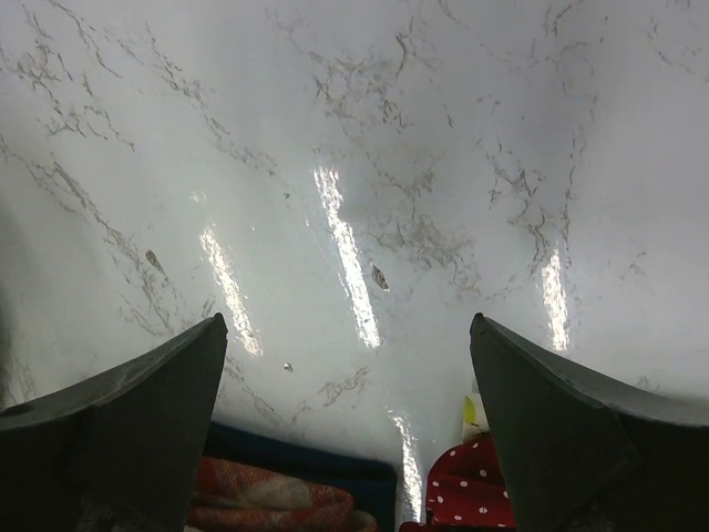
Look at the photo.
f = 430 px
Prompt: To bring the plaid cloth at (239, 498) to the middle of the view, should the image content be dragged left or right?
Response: right

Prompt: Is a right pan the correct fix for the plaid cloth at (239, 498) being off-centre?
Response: no

